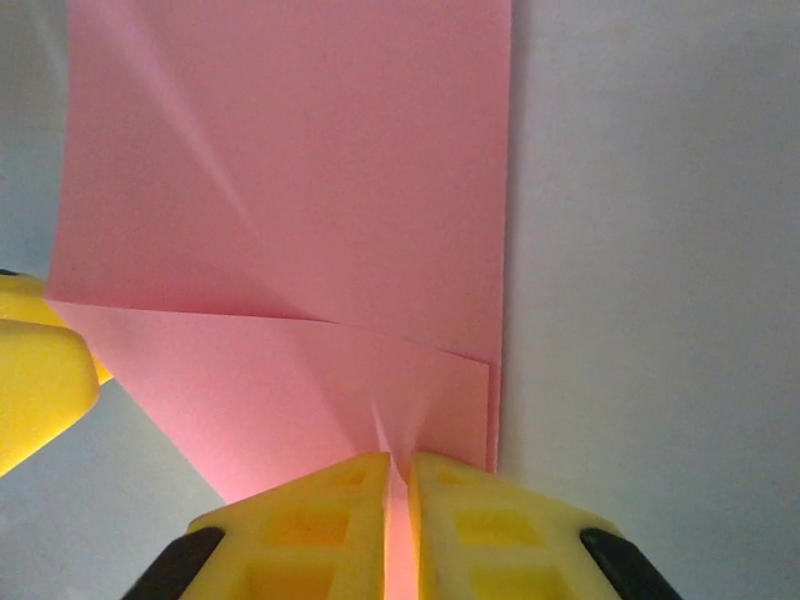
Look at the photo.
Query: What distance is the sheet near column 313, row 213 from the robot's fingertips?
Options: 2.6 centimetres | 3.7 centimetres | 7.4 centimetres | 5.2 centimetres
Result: 5.2 centimetres
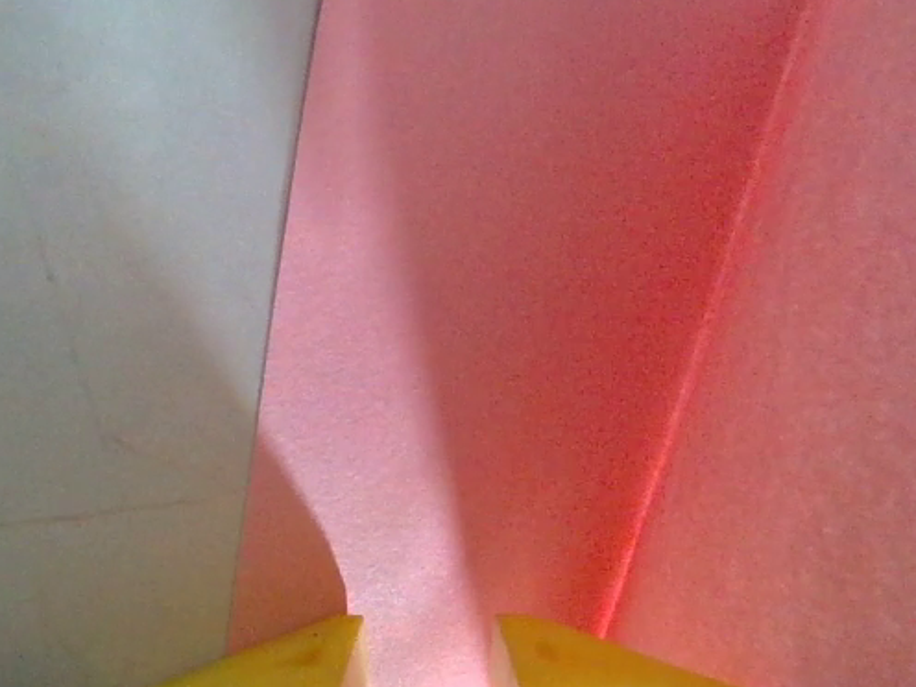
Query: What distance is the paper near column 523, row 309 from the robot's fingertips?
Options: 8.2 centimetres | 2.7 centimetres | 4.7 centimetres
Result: 4.7 centimetres
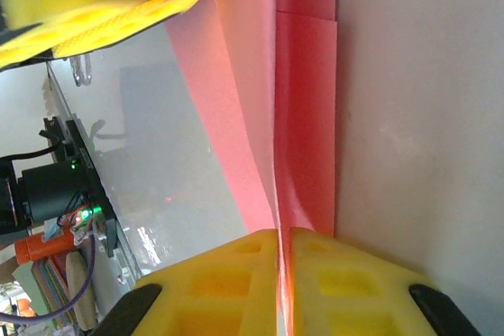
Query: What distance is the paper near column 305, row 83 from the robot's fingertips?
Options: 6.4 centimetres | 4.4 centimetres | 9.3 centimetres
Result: 4.4 centimetres
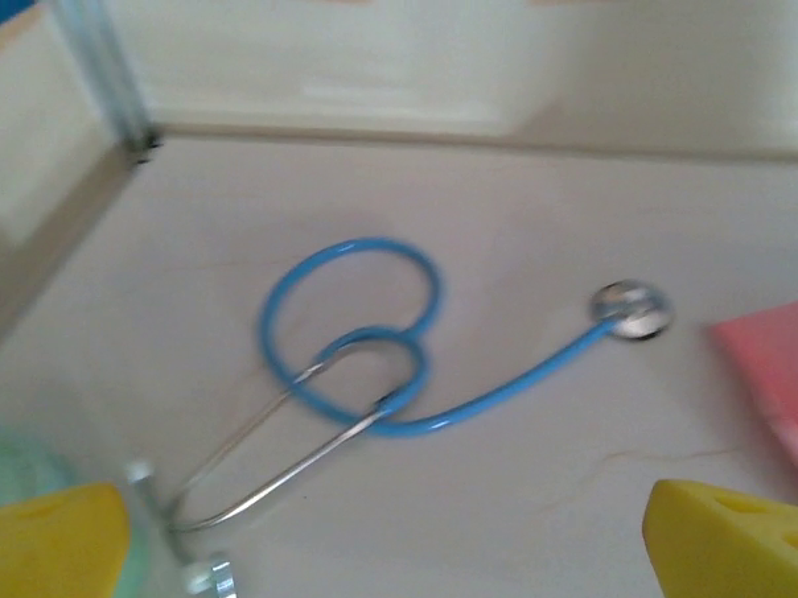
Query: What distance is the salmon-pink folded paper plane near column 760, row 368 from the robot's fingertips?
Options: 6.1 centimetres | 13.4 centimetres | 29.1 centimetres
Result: 29.1 centimetres
